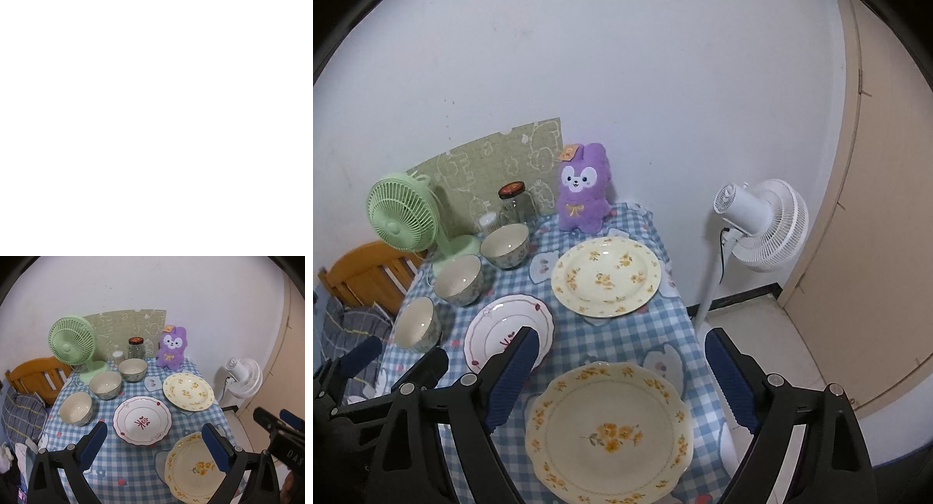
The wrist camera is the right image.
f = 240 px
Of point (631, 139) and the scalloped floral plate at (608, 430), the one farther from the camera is point (631, 139).
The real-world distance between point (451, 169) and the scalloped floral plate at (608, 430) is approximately 71 centimeters.
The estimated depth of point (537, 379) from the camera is 33 centimeters.
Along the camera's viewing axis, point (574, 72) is 42 centimeters out.
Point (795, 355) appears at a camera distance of 97 centimeters.
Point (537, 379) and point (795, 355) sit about 128 centimeters from each other.
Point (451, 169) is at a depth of 50 centimeters.
